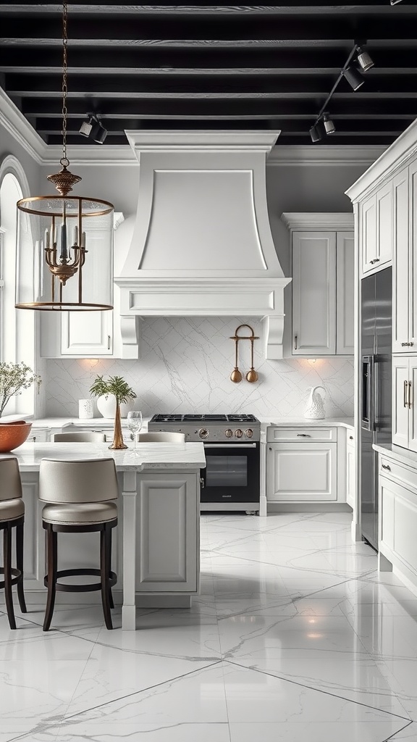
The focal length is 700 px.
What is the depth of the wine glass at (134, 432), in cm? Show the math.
Edges: (134, 411), (134, 449)
Actual size ~ 21.6 cm
Apparent size = 449 - 411 = 38 px
Depth = focal length * actual size / apparent size = 700 * 21.6 / 38 = 397.9 cm
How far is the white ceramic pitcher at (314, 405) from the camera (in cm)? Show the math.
Edges: (314, 386), (314, 420)
Actual size ~ 31.1 cm
Apparent size = 420 - 386 = 34 px
Depth = focal length * actual size / apparent size = 700 * 31.1 / 34 = 640.3 cm
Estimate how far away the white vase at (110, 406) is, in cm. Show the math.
Edges: (96, 402), (134, 402)
Actual size ~ 34.9 cm
Apparent size = 134 - 96 = 38 px
Depth = focal length * actual size / apparent size = 700 * 34.9 / 38 = 642.9 cm
